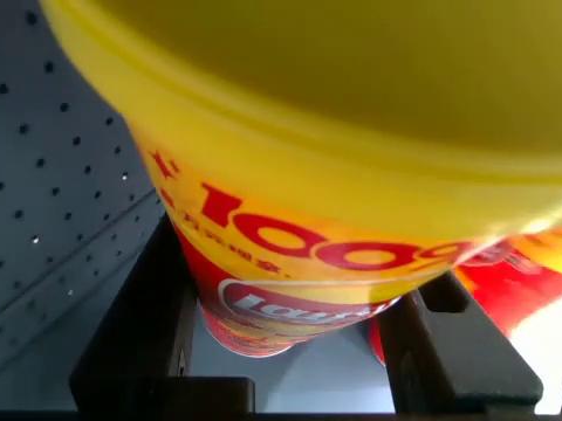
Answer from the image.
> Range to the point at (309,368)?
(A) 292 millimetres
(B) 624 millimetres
(A) 292 millimetres
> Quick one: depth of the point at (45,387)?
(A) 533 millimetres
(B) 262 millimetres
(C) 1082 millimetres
(B) 262 millimetres
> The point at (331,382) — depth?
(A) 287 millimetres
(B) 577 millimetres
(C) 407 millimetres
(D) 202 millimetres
(A) 287 millimetres
